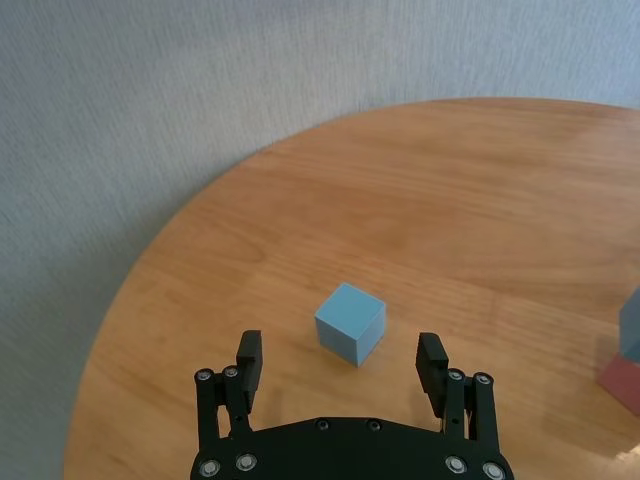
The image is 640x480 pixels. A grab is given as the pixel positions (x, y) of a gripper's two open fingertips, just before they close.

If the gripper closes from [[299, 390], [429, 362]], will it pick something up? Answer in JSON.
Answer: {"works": false, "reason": "slips"}

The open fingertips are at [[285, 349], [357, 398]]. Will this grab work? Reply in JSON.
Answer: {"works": false, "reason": "misses"}

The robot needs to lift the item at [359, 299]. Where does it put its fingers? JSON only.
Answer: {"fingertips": [[292, 344], [410, 318]]}

